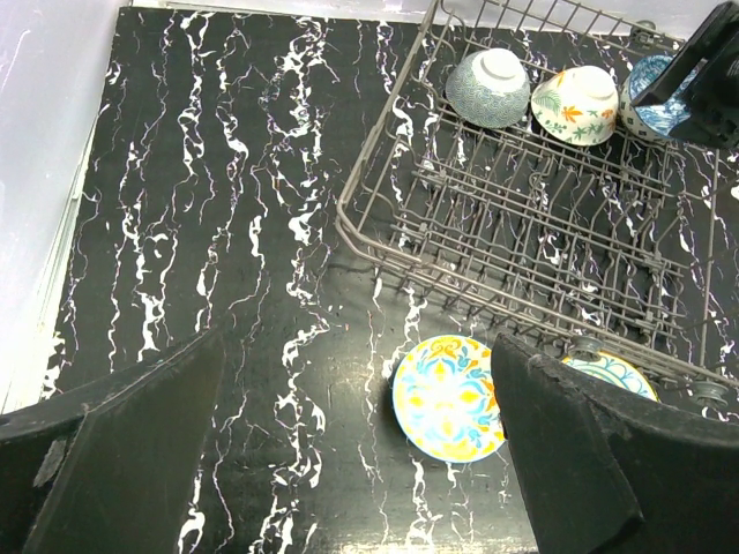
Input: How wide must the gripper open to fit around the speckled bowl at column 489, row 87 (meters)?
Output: 0.098m
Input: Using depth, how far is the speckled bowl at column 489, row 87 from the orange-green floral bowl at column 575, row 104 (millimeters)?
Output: 117mm
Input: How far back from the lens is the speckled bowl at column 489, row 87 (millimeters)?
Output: 565mm
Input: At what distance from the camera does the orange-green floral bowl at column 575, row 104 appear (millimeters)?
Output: 577mm
